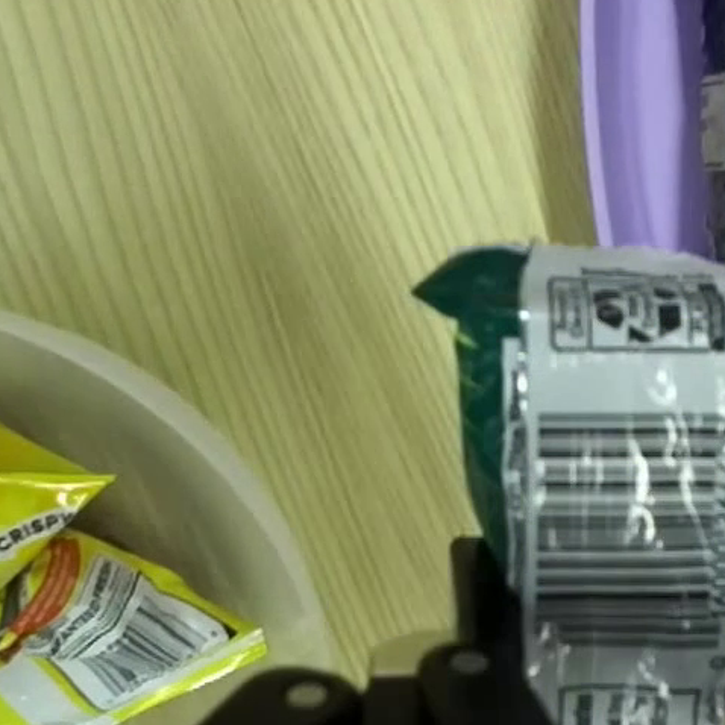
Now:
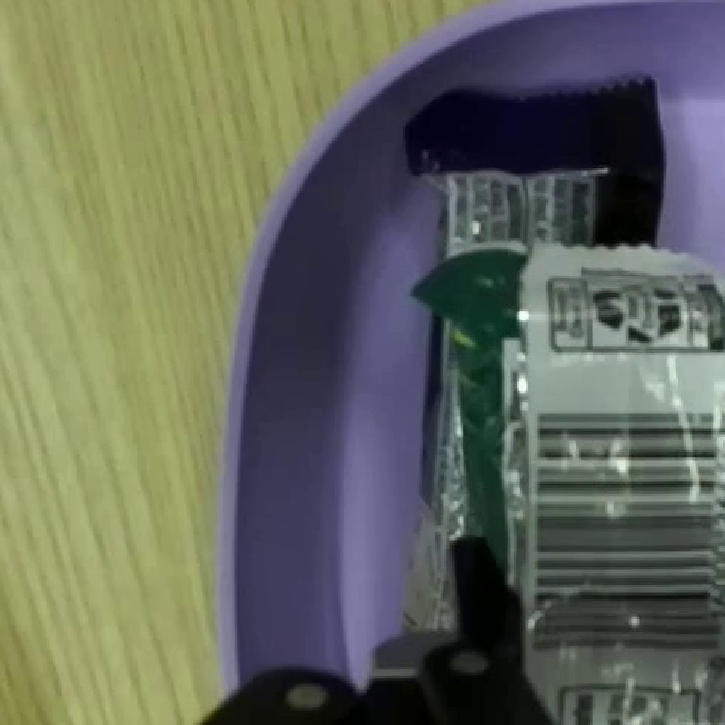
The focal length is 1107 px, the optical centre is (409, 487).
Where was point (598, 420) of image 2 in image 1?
moved
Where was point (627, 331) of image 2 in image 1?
moved
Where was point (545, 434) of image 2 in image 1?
moved
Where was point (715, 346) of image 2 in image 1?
moved
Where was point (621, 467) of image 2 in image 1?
moved
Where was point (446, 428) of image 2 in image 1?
out of view
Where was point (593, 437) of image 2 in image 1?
moved
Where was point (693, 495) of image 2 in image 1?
moved
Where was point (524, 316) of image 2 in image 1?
moved
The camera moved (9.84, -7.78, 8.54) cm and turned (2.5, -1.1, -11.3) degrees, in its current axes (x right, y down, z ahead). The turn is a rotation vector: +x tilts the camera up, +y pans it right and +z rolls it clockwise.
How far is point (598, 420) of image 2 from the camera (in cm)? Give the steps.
In image 1: it moved, so can't triangulate
Depth ≈ 14.0 cm
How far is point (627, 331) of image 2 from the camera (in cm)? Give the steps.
In image 1: it moved, so can't triangulate
Depth ≈ 13.8 cm
